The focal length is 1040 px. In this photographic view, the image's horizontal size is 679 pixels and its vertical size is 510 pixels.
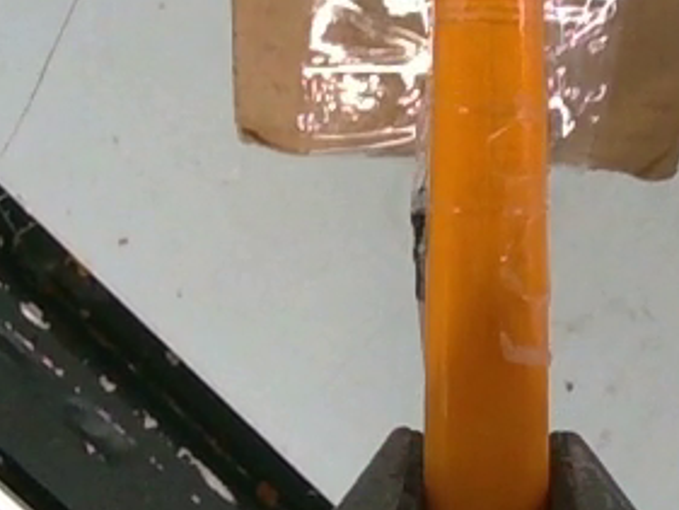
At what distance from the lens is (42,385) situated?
342mm

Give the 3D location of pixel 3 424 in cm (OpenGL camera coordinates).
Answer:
(-10.4, -5.4, -34.3)

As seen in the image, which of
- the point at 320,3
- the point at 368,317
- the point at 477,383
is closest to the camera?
the point at 477,383

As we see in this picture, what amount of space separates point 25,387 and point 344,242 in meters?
0.110

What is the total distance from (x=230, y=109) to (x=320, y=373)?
88 mm

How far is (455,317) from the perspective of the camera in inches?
4.68

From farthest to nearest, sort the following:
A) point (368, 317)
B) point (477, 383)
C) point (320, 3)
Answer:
1. point (368, 317)
2. point (320, 3)
3. point (477, 383)

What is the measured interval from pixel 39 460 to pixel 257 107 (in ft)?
0.663

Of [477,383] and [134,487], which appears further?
[134,487]

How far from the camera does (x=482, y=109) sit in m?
0.122

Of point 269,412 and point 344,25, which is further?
point 269,412

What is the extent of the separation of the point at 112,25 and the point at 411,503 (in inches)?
9.83

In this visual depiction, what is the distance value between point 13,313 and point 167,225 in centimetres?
5.5

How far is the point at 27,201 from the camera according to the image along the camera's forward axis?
336mm

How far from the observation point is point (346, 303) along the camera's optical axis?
340 mm

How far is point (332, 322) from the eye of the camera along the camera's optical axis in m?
0.341

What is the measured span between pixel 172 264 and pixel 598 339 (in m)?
0.140

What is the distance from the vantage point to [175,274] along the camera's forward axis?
339 mm

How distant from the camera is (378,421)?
345mm

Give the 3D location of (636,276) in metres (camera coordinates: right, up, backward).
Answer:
(0.099, -0.007, -0.338)

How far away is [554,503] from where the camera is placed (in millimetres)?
112

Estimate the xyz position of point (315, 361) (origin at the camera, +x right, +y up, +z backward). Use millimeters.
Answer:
(-7, -35, -343)
